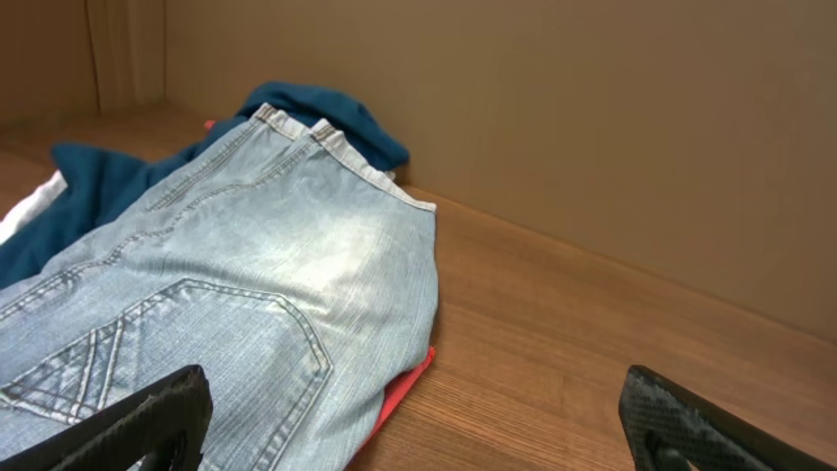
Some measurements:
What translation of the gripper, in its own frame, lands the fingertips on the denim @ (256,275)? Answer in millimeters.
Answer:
110 left, 78 down and 176 forward
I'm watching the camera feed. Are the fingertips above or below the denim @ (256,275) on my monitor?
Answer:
below
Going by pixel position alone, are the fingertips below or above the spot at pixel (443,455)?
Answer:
above
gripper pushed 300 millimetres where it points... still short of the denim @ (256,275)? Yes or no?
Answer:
no
